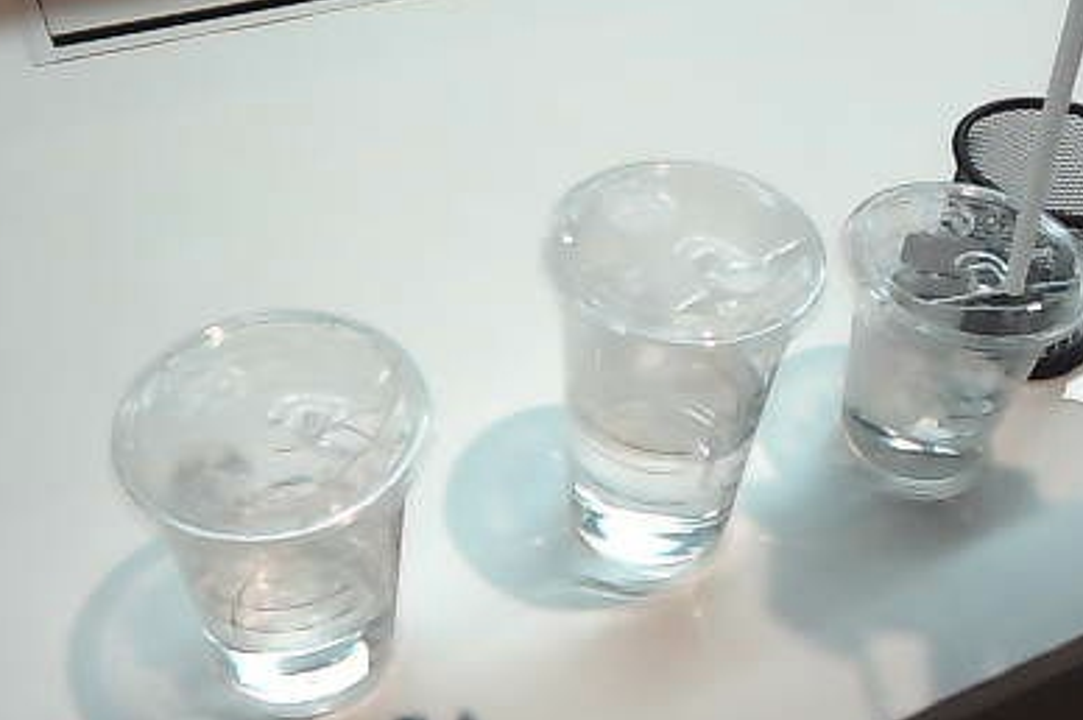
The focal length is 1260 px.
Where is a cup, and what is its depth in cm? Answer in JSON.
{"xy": [272, 433], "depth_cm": 38.8}
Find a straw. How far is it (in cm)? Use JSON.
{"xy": [1022, 244], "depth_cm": 45.0}
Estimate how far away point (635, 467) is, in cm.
45.0
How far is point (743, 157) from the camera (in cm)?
71.3
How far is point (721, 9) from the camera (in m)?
0.834
